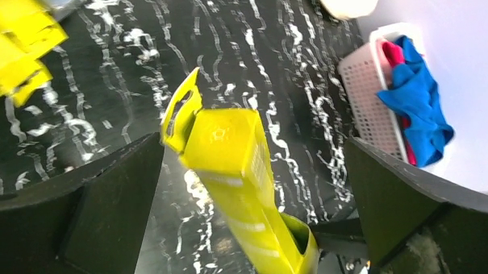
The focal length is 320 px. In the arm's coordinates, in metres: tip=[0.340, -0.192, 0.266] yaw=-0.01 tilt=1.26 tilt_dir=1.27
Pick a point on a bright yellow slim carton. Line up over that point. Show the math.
Bright yellow slim carton: pixel (219, 143)
Going straight down, the gripper lands at: (255, 143)
Offset right in the image ≈ -0.022 m
Offset up in the image ≈ -0.003 m
Image right, in the arm's axes = (cos(yaw), sin(yaw)) = (cos(-0.01), sin(-0.01)) = (1.000, -0.010)
Image up, in the arm's axes = (-sin(yaw), cos(yaw)) = (0.010, 1.000)
Move = offset right × image right + offset up × image up = -0.022 × (1.000, -0.010) + (-0.003) × (0.010, 1.000) = (-0.022, -0.003) m
New position = tip + move = (0.340, -0.192) + (-0.022, -0.003) = (0.318, -0.195) m
Length of the move = √((-0.022)² + (-0.003)²) = 0.022 m
Already lined up (within 0.02 m)? 0.022 ≥ 0.02, so no
